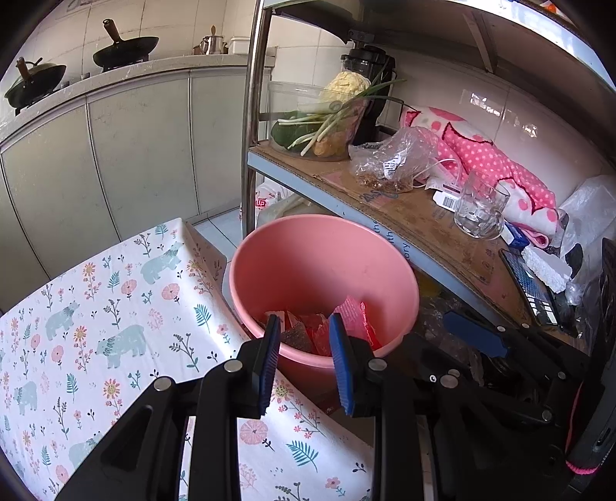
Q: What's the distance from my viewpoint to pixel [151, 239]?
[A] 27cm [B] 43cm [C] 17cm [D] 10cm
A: A
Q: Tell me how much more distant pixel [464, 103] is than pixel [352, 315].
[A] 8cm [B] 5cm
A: A
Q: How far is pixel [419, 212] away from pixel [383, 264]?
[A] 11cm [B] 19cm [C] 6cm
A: A
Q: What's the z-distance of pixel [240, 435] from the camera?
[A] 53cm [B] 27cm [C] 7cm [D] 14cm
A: D
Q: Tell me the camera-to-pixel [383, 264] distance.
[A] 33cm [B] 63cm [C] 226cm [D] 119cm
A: A
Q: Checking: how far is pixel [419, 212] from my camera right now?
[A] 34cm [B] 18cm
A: A
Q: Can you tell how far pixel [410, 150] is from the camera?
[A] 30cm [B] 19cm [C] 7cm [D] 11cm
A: A
